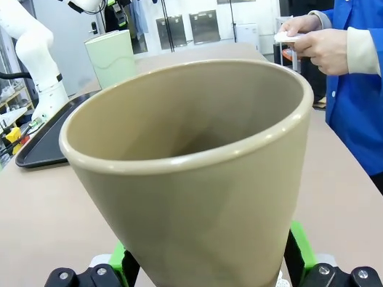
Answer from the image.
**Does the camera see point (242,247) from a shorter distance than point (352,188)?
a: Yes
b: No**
a: Yes

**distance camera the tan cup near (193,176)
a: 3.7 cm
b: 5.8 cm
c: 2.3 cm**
b: 5.8 cm

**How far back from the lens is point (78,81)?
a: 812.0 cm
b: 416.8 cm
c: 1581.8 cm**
b: 416.8 cm

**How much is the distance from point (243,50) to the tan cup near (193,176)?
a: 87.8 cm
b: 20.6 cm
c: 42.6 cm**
a: 87.8 cm

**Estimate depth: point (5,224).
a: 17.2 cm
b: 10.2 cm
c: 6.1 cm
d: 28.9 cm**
d: 28.9 cm

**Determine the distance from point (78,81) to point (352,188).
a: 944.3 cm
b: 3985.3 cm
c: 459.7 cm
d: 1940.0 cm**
c: 459.7 cm

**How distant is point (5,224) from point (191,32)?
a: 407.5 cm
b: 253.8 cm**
a: 407.5 cm

